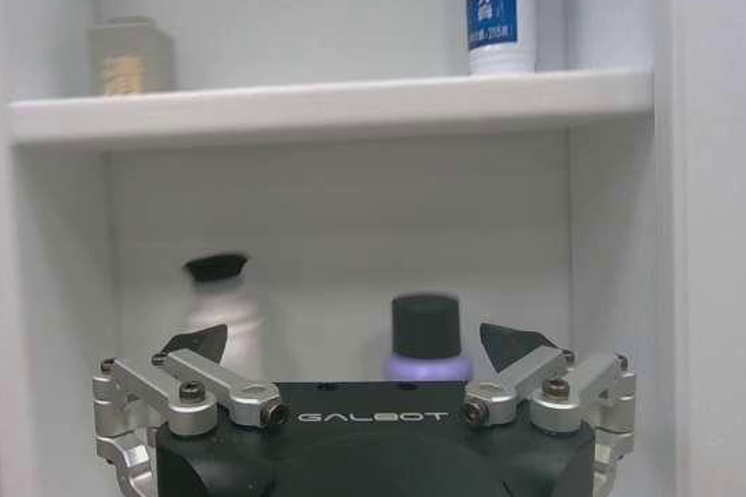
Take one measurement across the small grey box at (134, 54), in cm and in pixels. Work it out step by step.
Actual size ≈ 4.1 cm
Edges: (90, 58), (174, 52)
Apparent size = √((174 − 90)² + (58 − 52)²) = 84 px
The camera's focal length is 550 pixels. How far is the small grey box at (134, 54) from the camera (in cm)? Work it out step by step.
Depth = focal length × actual size / apparent size = 550 × 4.1 / 84 = 26.8 cm
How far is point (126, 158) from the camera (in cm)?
31.7
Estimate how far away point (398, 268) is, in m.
0.318
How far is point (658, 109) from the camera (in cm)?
20.8
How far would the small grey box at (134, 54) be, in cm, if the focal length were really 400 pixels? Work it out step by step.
Depth = focal length × actual size / apparent size = 400 × 4.1 / 84 = 19.5 cm
